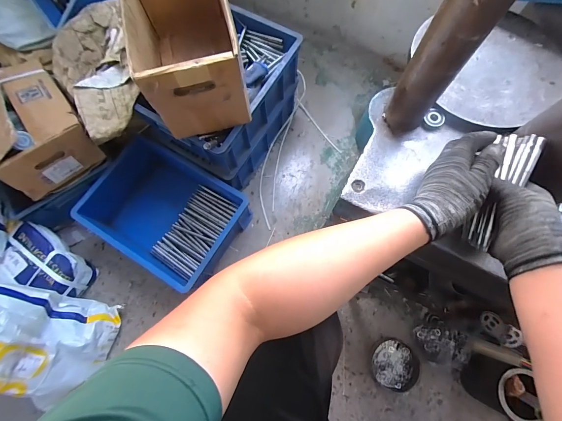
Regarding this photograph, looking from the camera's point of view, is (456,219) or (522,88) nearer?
(456,219)

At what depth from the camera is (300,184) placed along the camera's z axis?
93.6 cm

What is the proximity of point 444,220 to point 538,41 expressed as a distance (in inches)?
17.62

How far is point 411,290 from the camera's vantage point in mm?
772

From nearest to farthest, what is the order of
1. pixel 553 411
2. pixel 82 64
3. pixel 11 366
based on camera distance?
pixel 553 411
pixel 11 366
pixel 82 64

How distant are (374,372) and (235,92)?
76.4 cm

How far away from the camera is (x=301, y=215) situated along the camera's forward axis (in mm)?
891

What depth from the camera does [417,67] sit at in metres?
0.39

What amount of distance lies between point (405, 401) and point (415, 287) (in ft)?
0.98

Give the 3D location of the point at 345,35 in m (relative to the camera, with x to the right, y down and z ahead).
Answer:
(0.240, -0.652, 1.071)

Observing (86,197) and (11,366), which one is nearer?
(11,366)

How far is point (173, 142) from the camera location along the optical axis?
82.5 centimetres

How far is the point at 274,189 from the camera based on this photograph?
93.3 cm

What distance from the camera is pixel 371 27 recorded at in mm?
1011

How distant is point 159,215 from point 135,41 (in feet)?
1.55

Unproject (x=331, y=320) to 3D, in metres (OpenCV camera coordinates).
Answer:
(0.069, 0.151, 0.392)

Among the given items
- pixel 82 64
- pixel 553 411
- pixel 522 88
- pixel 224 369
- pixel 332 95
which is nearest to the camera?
pixel 224 369

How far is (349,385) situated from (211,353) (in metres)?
0.67

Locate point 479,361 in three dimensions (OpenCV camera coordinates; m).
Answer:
(0.530, 0.403, 0.767)

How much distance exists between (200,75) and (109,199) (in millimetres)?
521

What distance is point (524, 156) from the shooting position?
37.9 centimetres

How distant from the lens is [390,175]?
0.47 metres
